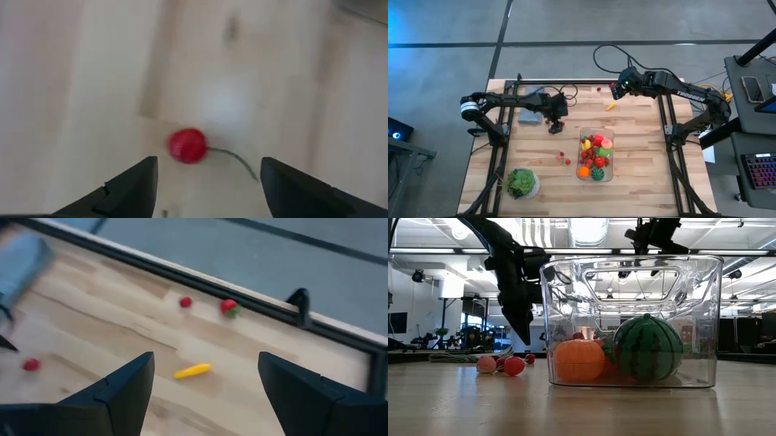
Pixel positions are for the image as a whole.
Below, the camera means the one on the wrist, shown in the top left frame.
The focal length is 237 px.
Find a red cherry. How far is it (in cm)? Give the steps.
Location: (189, 145)
Opposite edges: (167, 146), (207, 146)
Apparent size = 207 - 167 = 40 px
Physical size ≈ 2.4 cm
Depth = focal length × physical size / apparent size = 237 × 2.4 / 40 = 14.2 cm
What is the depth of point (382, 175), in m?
0.169
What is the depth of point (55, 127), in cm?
14.5
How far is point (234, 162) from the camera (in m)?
0.157
